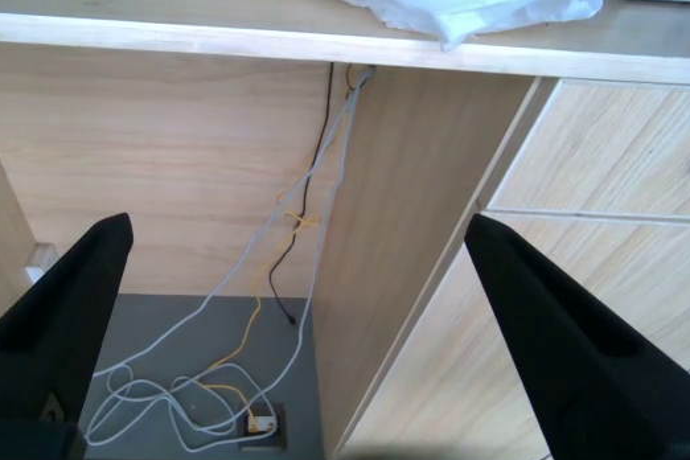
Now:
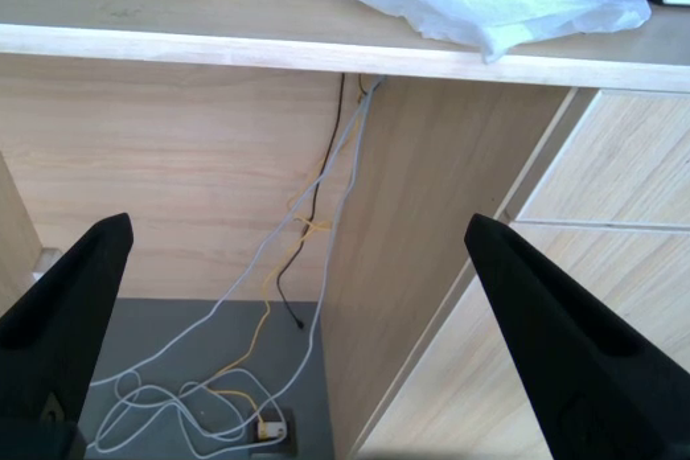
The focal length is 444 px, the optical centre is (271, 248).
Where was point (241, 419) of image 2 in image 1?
[231, 413]
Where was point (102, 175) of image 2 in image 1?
[94, 170]
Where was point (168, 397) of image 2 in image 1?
[159, 391]
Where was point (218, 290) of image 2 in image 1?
[210, 285]
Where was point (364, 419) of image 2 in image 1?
[350, 412]
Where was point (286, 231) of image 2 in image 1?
[276, 227]
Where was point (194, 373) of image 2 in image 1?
[186, 368]
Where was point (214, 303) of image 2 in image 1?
[204, 298]
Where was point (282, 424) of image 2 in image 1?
[272, 419]
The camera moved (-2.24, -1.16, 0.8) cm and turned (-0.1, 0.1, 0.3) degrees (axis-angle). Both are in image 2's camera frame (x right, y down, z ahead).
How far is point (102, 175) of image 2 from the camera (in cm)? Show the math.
Match in image 1: (94, 170)
Lens distortion: small
Corrected for the turn = (94, 170) rotated by (0.1, -0.1, -0.3) degrees = (93, 170)
Shift in x = 93 - 102 = -9 px, too small to triangulate
Depth by eye ≈ 93.0 cm
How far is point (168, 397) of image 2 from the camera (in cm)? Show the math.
Match in image 1: (159, 391)
Lens distortion: small
Corrected for the turn = (159, 391) rotated by (0.1, -0.1, -0.3) degrees = (159, 391)
Shift in x = 159 - 168 = -9 px, too small to triangulate
Depth by eye ≈ 106.7 cm
